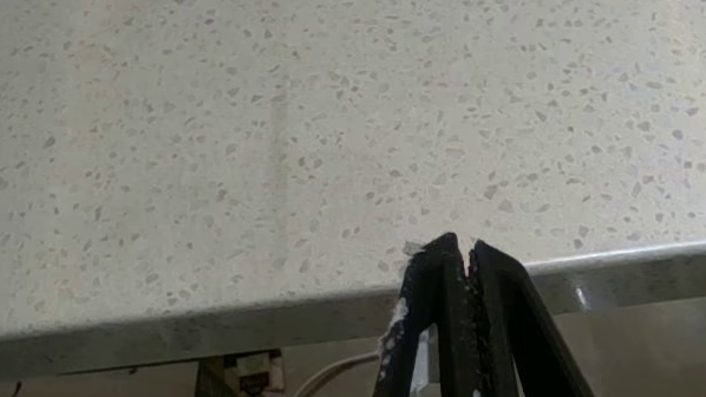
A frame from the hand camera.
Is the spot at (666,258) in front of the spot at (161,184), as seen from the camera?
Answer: Yes
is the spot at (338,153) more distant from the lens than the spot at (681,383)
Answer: No
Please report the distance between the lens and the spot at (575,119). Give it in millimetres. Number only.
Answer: 261
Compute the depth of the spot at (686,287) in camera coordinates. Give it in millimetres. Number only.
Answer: 245
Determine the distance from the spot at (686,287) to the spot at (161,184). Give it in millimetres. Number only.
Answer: 184
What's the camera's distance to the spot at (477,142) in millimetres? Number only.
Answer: 263
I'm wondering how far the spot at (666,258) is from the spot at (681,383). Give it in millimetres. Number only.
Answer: 922
